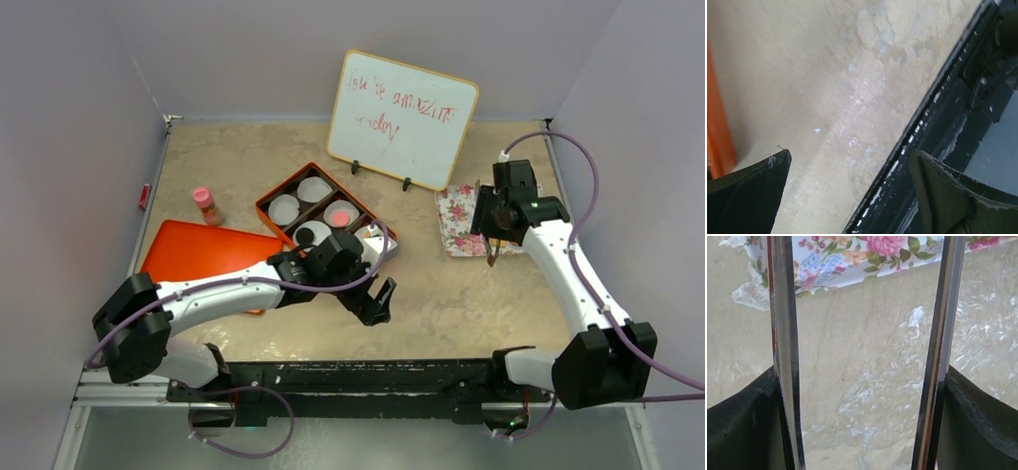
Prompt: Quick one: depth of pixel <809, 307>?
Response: 28.9 centimetres.

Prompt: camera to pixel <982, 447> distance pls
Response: 8.3 centimetres.

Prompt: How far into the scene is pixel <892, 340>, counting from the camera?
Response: 29.6 centimetres.

